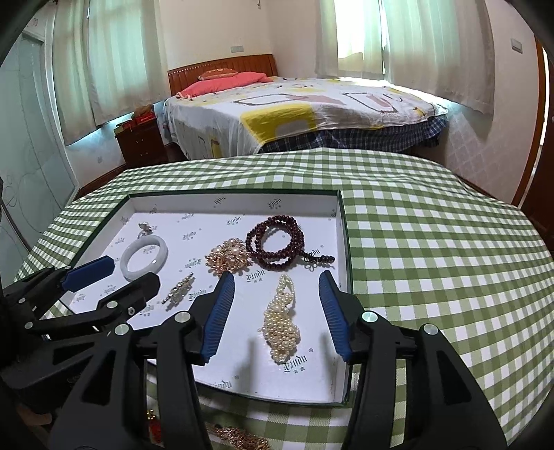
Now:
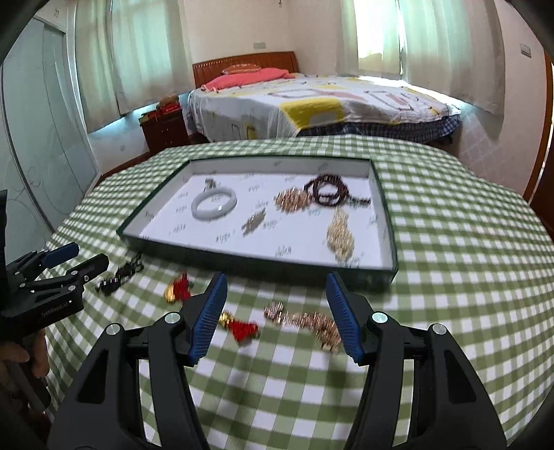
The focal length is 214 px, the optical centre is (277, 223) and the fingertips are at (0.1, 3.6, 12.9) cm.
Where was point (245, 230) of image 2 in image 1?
[168, 303]
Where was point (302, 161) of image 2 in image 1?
[249, 196]
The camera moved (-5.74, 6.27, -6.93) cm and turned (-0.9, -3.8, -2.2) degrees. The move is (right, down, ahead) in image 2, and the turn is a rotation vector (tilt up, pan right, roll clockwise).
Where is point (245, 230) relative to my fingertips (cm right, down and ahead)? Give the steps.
Match in image 1: (168, 303)
Lens distortion: too large to triangulate
Estimated depth ~ 25.9 cm
Right of the camera = (x - centre x) * depth / focal length = (245 - 277) * 25.9 / 214 = -3.9 cm
Down from the camera = (y - centre y) * depth / focal length = (230 - 223) * 25.9 / 214 = 0.8 cm
Offset = (right, down, depth) - fingertips = (-3.9, 0.8, 25.9) - (0.1, 3.6, 12.9) = (-4.0, -2.8, 13.0) cm
Would the fingertips close on that exact spot? no
